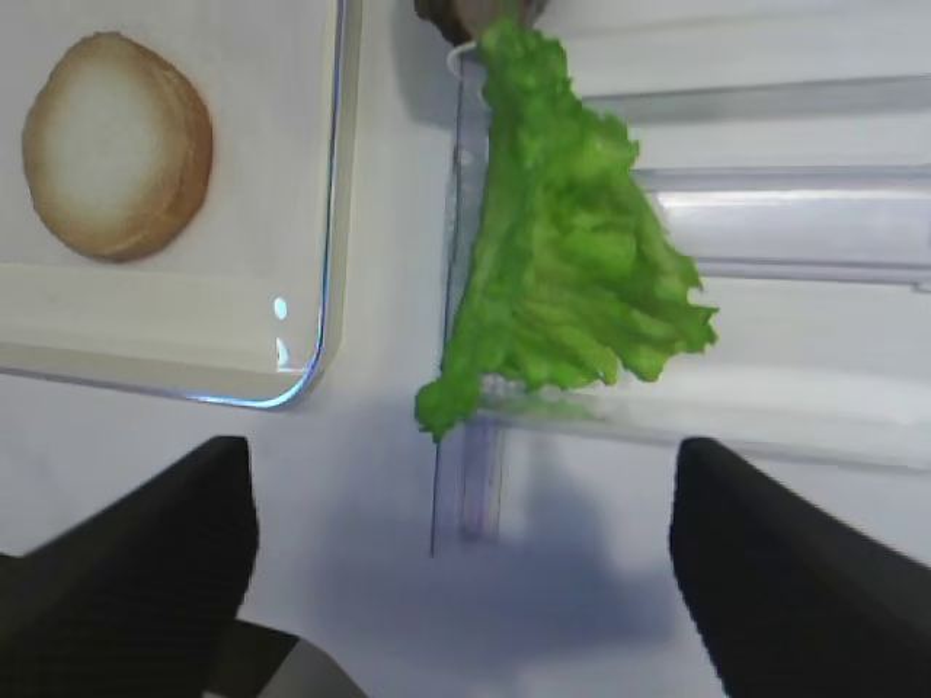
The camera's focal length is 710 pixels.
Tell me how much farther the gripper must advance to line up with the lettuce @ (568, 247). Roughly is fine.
0.07 meters
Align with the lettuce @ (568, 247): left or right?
right
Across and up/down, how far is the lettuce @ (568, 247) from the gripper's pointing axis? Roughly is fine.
right 0.03 meters and up 0.02 meters
